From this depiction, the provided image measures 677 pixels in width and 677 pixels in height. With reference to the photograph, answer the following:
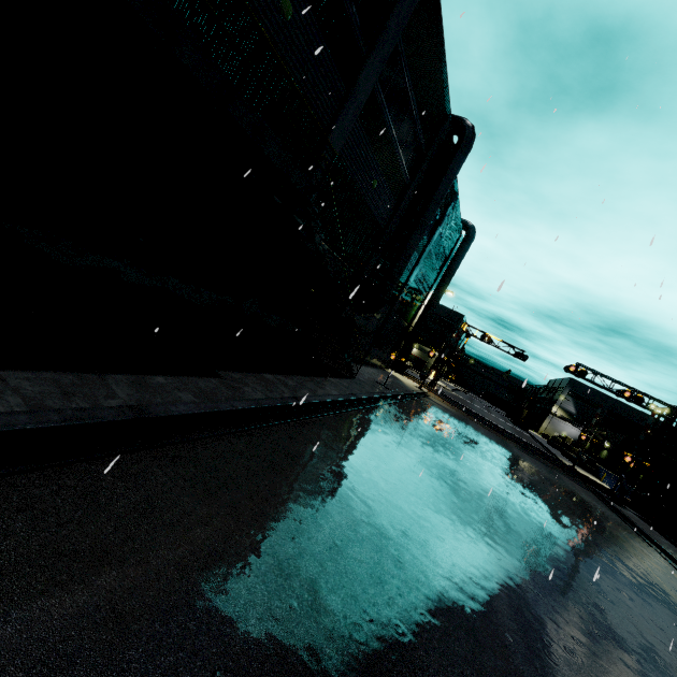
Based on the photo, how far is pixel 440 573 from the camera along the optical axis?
575 centimetres

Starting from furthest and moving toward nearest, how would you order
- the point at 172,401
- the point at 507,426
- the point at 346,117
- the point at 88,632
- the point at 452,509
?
the point at 507,426
the point at 346,117
the point at 452,509
the point at 172,401
the point at 88,632

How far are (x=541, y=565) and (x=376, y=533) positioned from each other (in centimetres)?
525

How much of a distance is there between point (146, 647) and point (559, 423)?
92.9 metres

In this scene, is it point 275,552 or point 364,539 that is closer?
point 275,552

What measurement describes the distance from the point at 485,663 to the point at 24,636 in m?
4.93

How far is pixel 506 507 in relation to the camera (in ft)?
37.3

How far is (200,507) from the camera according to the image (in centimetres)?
435

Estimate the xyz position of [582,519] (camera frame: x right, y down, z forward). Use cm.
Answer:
(1125, 833, 1593)

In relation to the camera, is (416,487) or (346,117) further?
(346,117)

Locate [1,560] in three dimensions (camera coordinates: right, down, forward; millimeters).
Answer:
(-2676, 1762, 2719)

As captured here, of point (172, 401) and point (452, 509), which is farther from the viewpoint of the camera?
point (452, 509)

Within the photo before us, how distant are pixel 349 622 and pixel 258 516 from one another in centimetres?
168

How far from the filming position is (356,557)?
5016 mm

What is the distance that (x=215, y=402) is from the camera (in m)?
6.75

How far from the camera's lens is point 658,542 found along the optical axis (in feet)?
62.7

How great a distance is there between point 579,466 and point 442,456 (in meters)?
43.7

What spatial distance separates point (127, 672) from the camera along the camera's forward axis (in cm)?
248

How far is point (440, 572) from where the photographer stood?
578 centimetres

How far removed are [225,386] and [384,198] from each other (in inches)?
530

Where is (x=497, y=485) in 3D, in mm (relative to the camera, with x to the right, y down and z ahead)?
(6252, 5788, 13630)

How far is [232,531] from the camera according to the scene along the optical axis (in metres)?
4.25

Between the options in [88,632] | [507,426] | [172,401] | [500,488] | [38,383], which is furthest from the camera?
[507,426]
